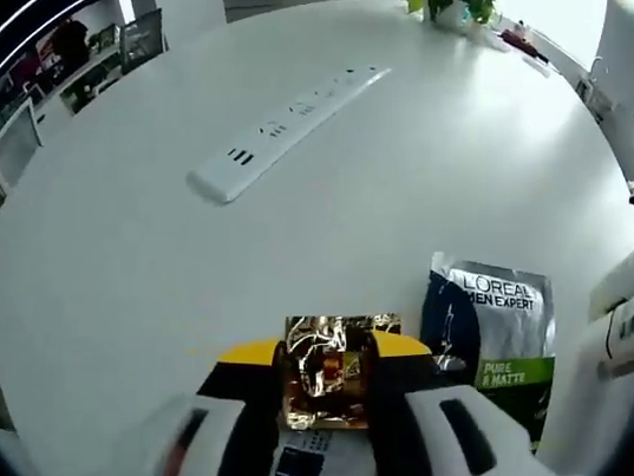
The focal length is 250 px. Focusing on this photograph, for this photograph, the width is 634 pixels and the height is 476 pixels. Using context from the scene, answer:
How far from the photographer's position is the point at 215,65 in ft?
1.04

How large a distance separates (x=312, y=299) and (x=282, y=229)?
0.05m

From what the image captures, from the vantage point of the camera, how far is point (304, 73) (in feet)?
0.89

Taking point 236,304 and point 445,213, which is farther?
point 445,213

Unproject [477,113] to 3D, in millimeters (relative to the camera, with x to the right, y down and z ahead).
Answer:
(200, -148, 232)

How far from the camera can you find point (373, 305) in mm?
134

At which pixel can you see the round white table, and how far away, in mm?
(143, 258), 152 mm

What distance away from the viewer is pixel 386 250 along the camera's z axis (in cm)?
15.1

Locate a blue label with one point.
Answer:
[306,461]

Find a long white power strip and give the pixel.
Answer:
(285, 128)

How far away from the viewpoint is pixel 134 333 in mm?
125

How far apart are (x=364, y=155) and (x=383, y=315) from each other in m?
0.13

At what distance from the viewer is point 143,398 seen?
0.10m

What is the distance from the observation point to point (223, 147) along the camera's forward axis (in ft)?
0.67

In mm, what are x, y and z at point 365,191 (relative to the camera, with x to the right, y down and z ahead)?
(35, -33, 173)

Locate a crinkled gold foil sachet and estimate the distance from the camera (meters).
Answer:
(328,372), 0.103 meters

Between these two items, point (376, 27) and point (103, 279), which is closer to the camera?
point (103, 279)

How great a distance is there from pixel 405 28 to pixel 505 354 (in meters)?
0.70

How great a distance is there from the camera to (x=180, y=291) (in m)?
0.14

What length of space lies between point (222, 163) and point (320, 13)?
0.70 meters

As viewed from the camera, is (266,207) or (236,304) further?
(266,207)
